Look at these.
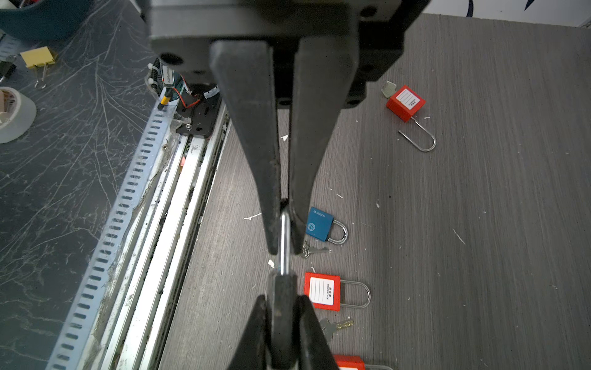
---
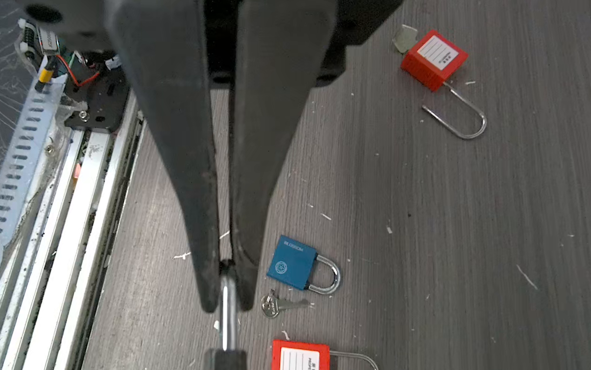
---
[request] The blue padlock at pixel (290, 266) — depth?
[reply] 27.6 cm
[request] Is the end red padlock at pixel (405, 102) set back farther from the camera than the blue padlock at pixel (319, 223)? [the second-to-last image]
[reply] Yes
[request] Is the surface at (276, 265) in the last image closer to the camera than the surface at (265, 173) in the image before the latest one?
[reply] No
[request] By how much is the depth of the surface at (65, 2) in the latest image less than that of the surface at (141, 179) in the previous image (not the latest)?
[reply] 27.0 cm
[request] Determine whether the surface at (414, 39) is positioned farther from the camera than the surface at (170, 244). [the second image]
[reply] Yes
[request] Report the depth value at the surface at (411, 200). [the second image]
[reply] 32.9 cm
